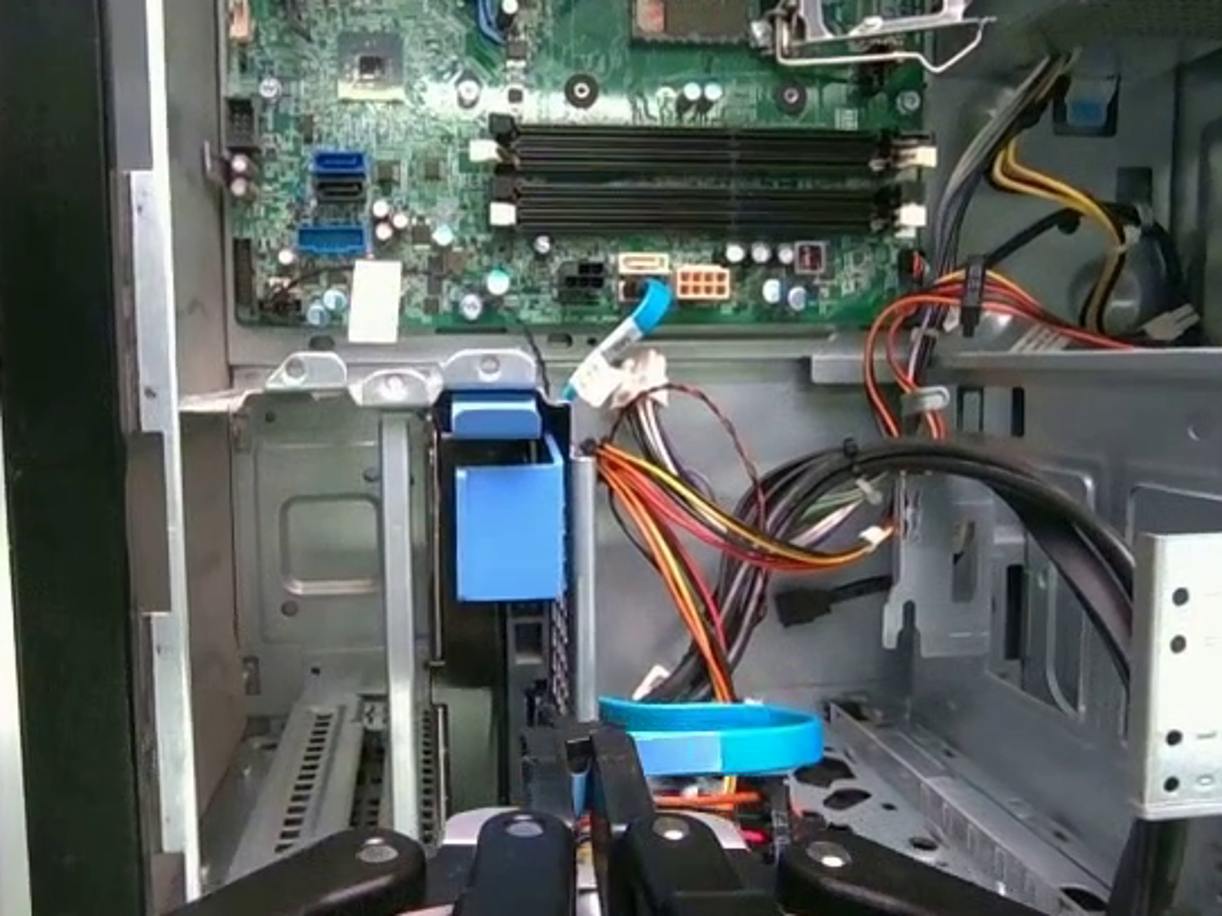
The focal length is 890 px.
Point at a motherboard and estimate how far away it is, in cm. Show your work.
Location: (505, 88)
Opposite edges: (223, 104), (921, 104)
Size in pixels = 921 - 223 = 698 px
True size: about 23.9 cm
Distance = focal length * true size / size in pixels = 890 * 23.9 / 698 = 30.5 cm
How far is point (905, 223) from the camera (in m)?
0.299
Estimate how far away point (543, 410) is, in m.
0.172
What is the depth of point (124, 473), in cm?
15.0
